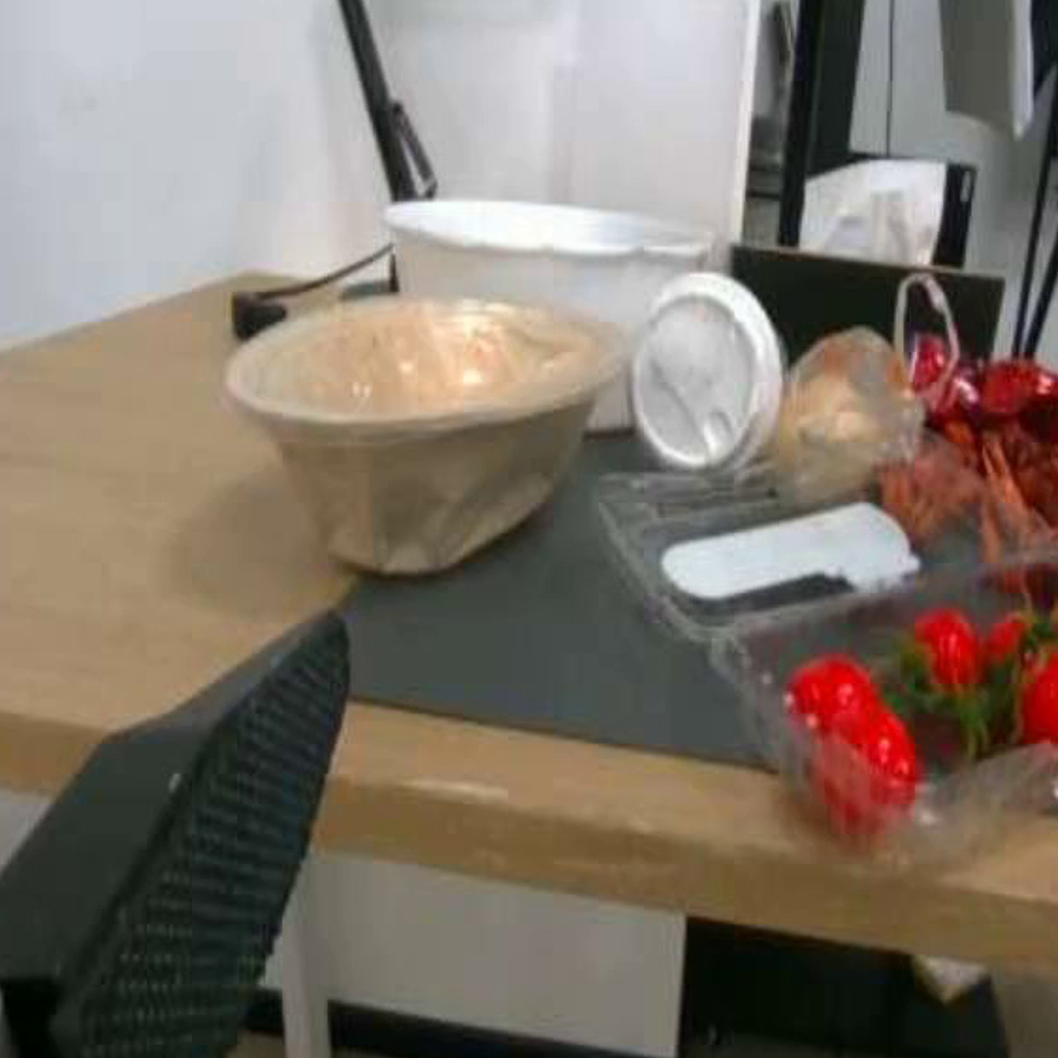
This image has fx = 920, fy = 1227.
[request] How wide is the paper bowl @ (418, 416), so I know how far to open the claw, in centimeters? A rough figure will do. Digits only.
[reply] 12
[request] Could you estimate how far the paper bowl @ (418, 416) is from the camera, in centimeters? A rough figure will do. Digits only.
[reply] 32
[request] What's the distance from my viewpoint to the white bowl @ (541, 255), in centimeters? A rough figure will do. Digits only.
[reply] 50
